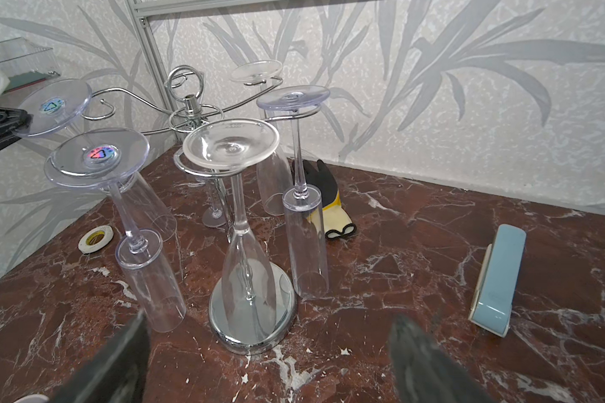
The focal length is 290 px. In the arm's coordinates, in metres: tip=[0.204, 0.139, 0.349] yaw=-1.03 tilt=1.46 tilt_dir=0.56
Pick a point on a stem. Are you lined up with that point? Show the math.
Stem: at (131, 229)
Spot straight below the gripper: below the picture
Gap right in the picture ≈ -0.140 m
Gap up in the picture ≈ 0.144 m
Picture right, in the arm's axes = (cos(yaw), sin(yaw)) = (cos(-1.03), sin(-1.03)) = (0.515, -0.857)
Picture up, in the arm's axes = (-sin(yaw), cos(yaw)) = (0.857, 0.515)
Move = gap right * picture right + gap up * picture up = -0.140 * (0.515, -0.857) + 0.144 * (0.857, 0.515) = (0.051, 0.194) m
New position = tip + move = (0.204, 0.139) + (0.051, 0.194) = (0.255, 0.333) m
Distance to move = sqrt(0.051^2 + 0.194^2) = 0.201 m
Lined up (within 0.02 m)? 0.201 >= 0.02, so no
